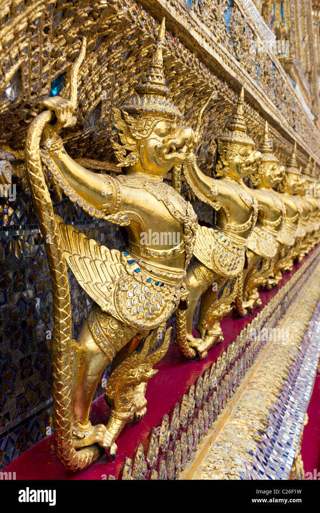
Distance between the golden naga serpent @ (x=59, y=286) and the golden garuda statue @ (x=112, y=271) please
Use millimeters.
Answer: 192 millimeters
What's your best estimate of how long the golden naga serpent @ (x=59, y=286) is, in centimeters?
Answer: 90.0 centimeters
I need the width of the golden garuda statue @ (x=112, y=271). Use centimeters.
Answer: 32.1 centimeters
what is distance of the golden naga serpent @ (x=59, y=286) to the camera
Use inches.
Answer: 55.6 inches
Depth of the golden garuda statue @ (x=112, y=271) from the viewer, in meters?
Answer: 1.576 meters
